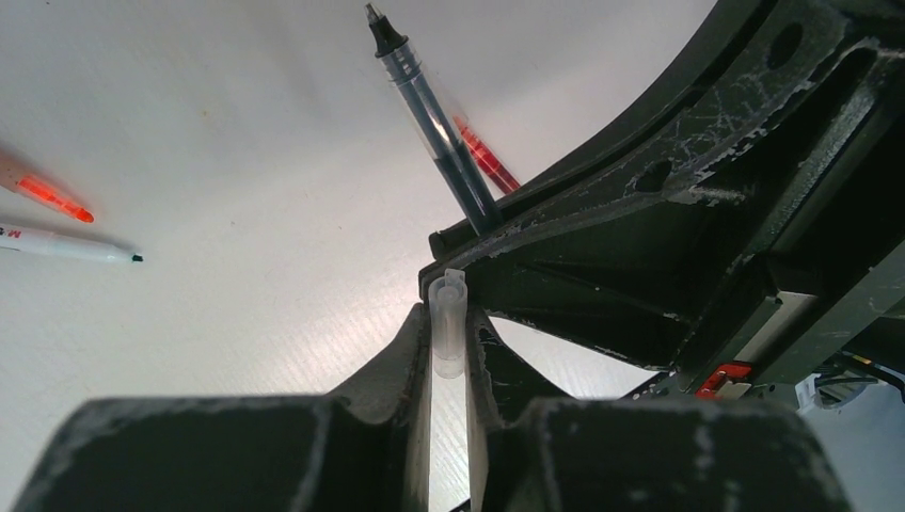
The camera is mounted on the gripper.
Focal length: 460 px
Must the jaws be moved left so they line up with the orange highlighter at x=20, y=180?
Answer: yes
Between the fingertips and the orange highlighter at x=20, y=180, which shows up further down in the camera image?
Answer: the fingertips
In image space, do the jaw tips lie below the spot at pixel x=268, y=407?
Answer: no
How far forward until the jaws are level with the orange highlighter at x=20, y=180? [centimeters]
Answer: 5.8 cm
